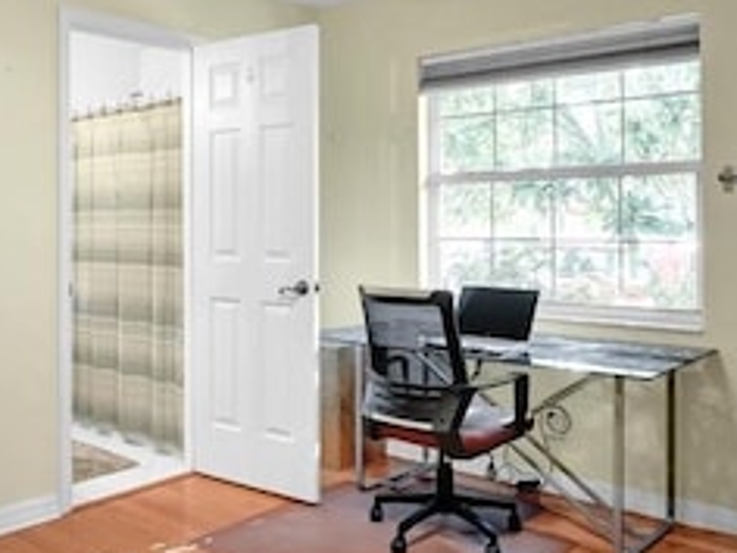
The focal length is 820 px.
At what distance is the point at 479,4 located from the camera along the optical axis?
3.97 m

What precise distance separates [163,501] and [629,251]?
7.70ft

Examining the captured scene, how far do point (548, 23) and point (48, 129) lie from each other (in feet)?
7.49

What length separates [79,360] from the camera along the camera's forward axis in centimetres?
474

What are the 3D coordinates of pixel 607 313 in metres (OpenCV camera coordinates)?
(1.02, 0.14, 3.78)

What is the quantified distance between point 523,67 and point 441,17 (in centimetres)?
51

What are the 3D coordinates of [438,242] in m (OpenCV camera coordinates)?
(0.33, -0.20, 4.32)

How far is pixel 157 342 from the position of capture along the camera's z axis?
428 centimetres

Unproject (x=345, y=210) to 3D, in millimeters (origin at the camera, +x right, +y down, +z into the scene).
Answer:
(-158, -382, 4546)

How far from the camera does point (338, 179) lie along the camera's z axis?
15.0 feet

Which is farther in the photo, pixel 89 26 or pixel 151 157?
pixel 151 157

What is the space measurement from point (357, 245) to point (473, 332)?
96 cm

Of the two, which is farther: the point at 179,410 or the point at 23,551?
the point at 179,410

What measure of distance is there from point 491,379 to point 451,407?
1110 millimetres

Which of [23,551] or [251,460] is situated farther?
[251,460]

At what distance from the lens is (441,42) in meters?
4.10

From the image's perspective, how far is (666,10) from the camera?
3.49 meters

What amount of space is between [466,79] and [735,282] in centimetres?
152

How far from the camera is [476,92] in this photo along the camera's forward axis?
13.6ft

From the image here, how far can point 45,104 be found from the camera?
326cm

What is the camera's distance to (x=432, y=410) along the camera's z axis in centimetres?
304
